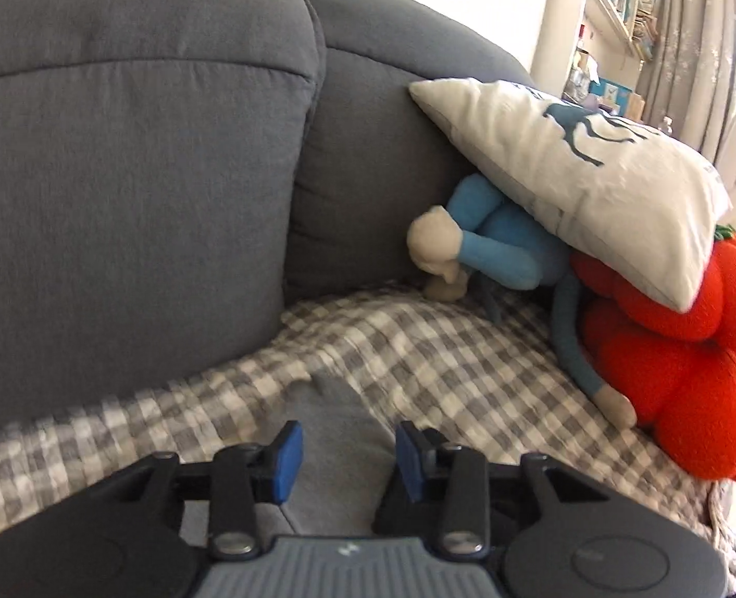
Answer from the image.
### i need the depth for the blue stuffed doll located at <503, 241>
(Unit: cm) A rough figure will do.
42

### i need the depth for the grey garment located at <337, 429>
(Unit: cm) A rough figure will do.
27

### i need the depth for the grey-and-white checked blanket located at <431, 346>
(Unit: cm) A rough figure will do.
35

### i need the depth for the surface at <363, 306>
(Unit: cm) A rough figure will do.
40

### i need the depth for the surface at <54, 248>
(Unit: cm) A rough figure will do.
19

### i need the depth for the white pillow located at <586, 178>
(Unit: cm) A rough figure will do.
32

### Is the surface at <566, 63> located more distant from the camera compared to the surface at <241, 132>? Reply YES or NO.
YES

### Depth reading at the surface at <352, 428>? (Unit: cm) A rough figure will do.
27

